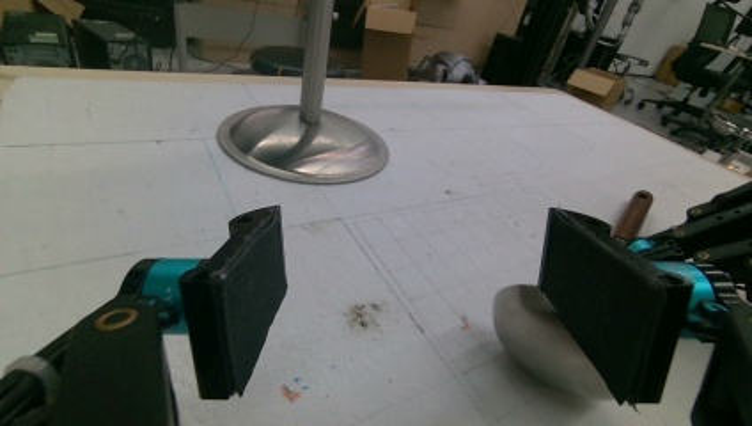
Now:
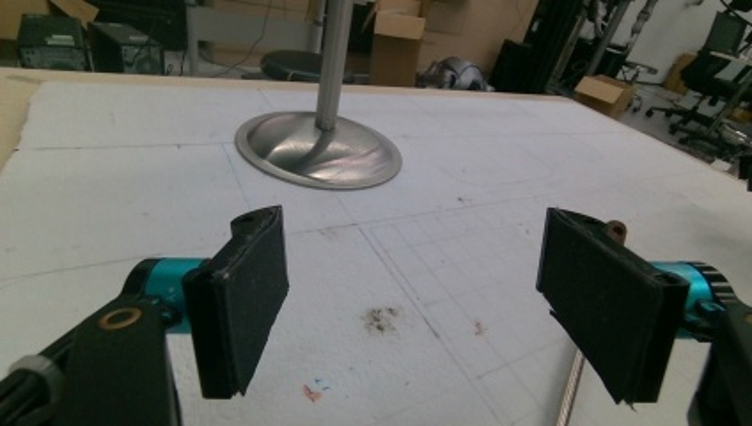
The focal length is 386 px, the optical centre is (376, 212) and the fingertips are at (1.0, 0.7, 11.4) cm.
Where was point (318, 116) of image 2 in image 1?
[302, 109]
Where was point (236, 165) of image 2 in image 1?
[218, 161]
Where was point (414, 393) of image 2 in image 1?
[397, 390]
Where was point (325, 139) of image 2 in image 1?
[310, 133]
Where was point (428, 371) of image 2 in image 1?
[412, 368]
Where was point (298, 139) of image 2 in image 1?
[283, 133]
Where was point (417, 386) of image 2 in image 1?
[401, 383]
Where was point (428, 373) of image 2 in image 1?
[412, 370]
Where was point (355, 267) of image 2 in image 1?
[339, 262]
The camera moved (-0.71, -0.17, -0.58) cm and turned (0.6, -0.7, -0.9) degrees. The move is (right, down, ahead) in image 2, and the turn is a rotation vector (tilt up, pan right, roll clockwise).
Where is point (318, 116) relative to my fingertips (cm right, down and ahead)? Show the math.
Same point in image 1: (302, 109)
Lens distortion: small
With the camera's turn undone = (302, 109) rotated by (-0.6, 0.7, 0.9) degrees = (309, 112)
Shift in x = 309 − 318 = -9 px, too small to triangulate
Estimated depth ≈ 33.6 cm
Right of the camera = (x − centre x) × depth / focal length = (318 − 376) × 33.6 / 386 = -5.0 cm
Down from the camera = (y − centre y) × depth / focal length = (116 − 212) × 33.6 / 386 = -8.4 cm
Offset = (right, down, depth) − fingertips = (-5.0, -8.4, 33.6) − (1.0, 0.7, 11.4) = (-6.0, -9.1, 22.2) cm
Between the fingers? no
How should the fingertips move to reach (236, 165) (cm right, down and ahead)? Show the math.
Same point in image 1: (218, 161)
Lens distortion: small
With the camera's turn undone = (218, 161) rotated by (-0.6, 0.7, 0.9) degrees = (224, 163)
Shift in x = 224 − 236 = -12 px
Pixels from centre = 224 − 376 = -152 px
Depth = (focal length × move right − pixels from centre × move ahead) / shift = (386 × (-0.71) − (-152) × (-0.58)) / (-12) = (-274.06 − 88.16) / (-12) = -362.22 / (-12) = 30.2 cm
Right of the camera = (x − centre x) × depth / focal length = (236 − 376) × 30.2 / 386 = -11.0 cm
Down from the camera = (y − centre y) × depth / focal length = (165 − 212) × 30.2 / 386 = -3.7 cm
Offset = (right, down, depth) − fingertips = (-11.0, -3.7, 30.2) − (1.0, 0.7, 11.4) = (-12.0, -4.4, 18.8) cm
Between the fingers? no
